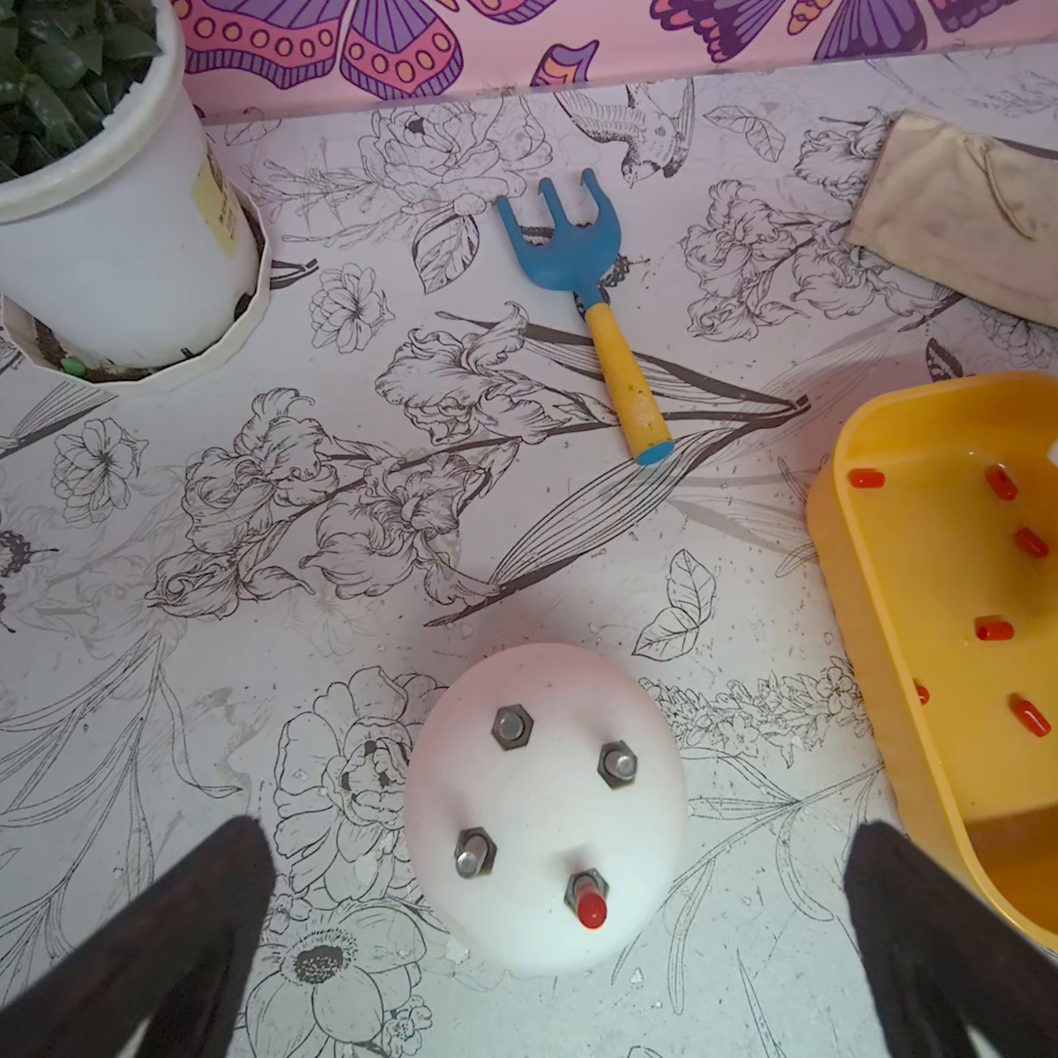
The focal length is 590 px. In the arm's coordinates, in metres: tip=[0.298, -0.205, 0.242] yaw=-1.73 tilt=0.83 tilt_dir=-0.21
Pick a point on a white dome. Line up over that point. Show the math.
White dome: pixel (557, 798)
Where the gripper would land: (543, 805)
Offset right in the image ≈ 0.005 m
Offset up in the image ≈ 0.002 m
Image right, in the arm's axes = (cos(yaw), sin(yaw)) = (cos(-1.73), sin(-1.73)) = (-0.159, -0.987)
Image up, in the arm's axes = (-sin(yaw), cos(yaw)) = (0.987, -0.159)
Move = offset right × image right + offset up × image up = 0.005 × (-0.159, -0.987) + 0.002 × (0.987, -0.159) = (0.001, -0.005) m
Goal = tip + move = (0.298, -0.205) + (0.001, -0.005) = (0.299, -0.210) m
Length of the move = √(0.001² + (-0.005)²) = 0.005 m
Lined up to begin with (within 0.02 m)? 0.005 < 0.02, so yes
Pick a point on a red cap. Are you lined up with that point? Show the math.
Red cap: pixel (592, 907)
Where the gripper would land: (543, 805)
Offset right in the image ≈ 0.015 m
Offset up in the image ≈ -0.026 m
Image right, in the arm's axes = (cos(yaw), sin(yaw)) = (cos(-1.73), sin(-1.73)) = (-0.159, -0.987)
Image up, in the arm's axes = (-sin(yaw), cos(yaw)) = (0.987, -0.159)
Move = offset right × image right + offset up × image up = 0.015 × (-0.159, -0.987) + (-0.026) × (0.987, -0.159) = (-0.028, -0.011) m
Goal = tip + move = (0.298, -0.205) + (-0.028, -0.011) = (0.270, -0.216) m
Length of the move = √((-0.028)² + (-0.011)²) = 0.030 m
Lined up (within 0.02 m)? 0.030 ≥ 0.02, so no
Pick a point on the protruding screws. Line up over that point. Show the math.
Protruding screws: pixel (512, 727)
Where the gripper would land: (543, 805)
Offset right in the image ≈ -0.011 m
Offset up in the image ≈ 0.024 m
Image right, in the arm's axes = (cos(yaw), sin(yaw)) = (cos(-1.73), sin(-1.73)) = (-0.159, -0.987)
Image up, in the arm's axes = (-sin(yaw), cos(yaw)) = (0.987, -0.159)
Move = offset right × image right + offset up × image up = -0.011 × (-0.159, -0.987) + 0.024 × (0.987, -0.159) = (0.025, 0.007) m
Goal = tip + move = (0.298, -0.205) + (0.025, 0.007) = (0.323, -0.198) m
Length of the move = √(0.025² + 0.007²) = 0.026 m
Lined up to begin with (within 0.02 m)? 0.026 ≥ 0.02, so no
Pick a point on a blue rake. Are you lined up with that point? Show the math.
Blue rake: pixel (599, 301)
Where the gripper would land: (543, 805)
Offset right in the image ≈ 0.036 m
Offset up in the image ≈ 0.274 m
Image right, in the arm's axes = (cos(yaw), sin(yaw)) = (cos(-1.73), sin(-1.73)) = (-0.159, -0.987)
Image up, in the arm's axes = (-sin(yaw), cos(yaw)) = (0.987, -0.159)
Move = offset right × image right + offset up × image up = 0.036 × (-0.159, -0.987) + 0.274 × (0.987, -0.159) = (0.265, -0.079) m
Goal = tip + move = (0.298, -0.205) + (0.265, -0.079) = (0.563, -0.284) m
Length of the move = √(0.265² + (-0.079)²) = 0.277 m
Lined up (within 0.02 m)? 0.277 ≥ 0.02, so no
